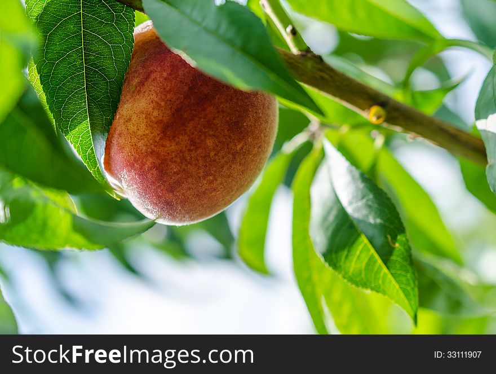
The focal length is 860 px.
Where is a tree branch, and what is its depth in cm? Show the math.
Location: (394, 108)
Edges: (279, 51), (485, 155)
Apparent size = √((485 − 279)² + (155 − 51)²) = 231 px
Physical size ≈ 9.2 cm
Depth = focal length × physical size ÷ apparent size = 860 × 9.2 ÷ 231 = 34.3 cm
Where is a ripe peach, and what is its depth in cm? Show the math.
Location: (185, 136)
Edges: (134, 34), (222, 209)
Apparent size = √((222 − 134)² + (209 − 34)²) = 196 px
Physical size ≈ 6.9 cm
Depth = focal length × physical size ÷ apparent size = 860 × 6.9 ÷ 196 = 30.3 cm
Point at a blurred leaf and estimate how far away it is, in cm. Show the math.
Location: (304, 245)
Edges: (304, 160), (319, 333)
Apparent size = √((319 − 304)² + (333 − 160)²) = 174 px
Physical size ≈ 8.2 cm
Depth = focal length × physical size ÷ apparent size = 860 × 8.2 ÷ 174 = 40.5 cm
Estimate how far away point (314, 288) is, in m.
0.410
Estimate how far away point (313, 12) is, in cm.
39.8
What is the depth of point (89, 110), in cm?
28.6
